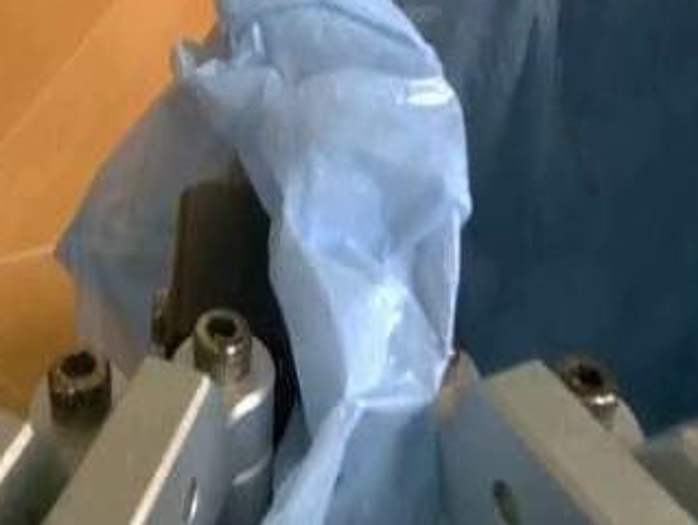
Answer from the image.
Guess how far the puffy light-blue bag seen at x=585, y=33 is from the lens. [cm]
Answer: Estimated at 18.4 cm.
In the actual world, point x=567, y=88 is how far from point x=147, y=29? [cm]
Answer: Roughly 44.0 cm.
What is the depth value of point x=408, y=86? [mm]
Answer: Looks like 95 mm.
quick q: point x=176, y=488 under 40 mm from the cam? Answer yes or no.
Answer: no
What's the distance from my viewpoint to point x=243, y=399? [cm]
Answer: I'd estimate 9.6 cm.
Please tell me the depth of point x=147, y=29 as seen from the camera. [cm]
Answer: Looks like 55.6 cm.
